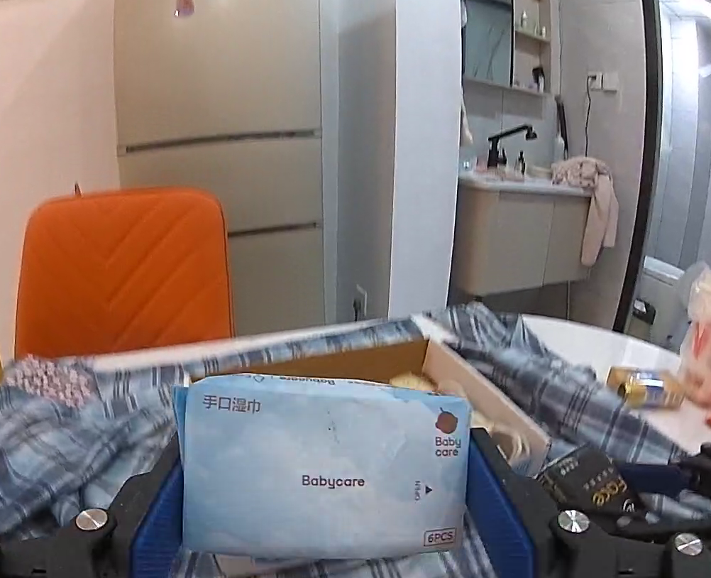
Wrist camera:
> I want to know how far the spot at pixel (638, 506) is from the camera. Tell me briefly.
In camera coordinates, the spot at pixel (638, 506) has a depth of 0.190 m.
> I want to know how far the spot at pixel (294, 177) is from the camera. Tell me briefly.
In camera coordinates, the spot at pixel (294, 177) has a depth of 1.097 m.
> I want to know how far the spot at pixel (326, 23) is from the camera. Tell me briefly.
In camera coordinates, the spot at pixel (326, 23) has a depth of 1.462 m.
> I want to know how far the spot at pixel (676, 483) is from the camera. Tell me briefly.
In camera coordinates, the spot at pixel (676, 483) has a depth of 0.179 m.
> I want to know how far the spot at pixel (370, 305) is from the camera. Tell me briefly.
In camera coordinates, the spot at pixel (370, 305) has a depth of 1.560 m.
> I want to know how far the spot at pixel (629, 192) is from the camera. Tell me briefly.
In camera coordinates, the spot at pixel (629, 192) has a depth of 1.706 m.
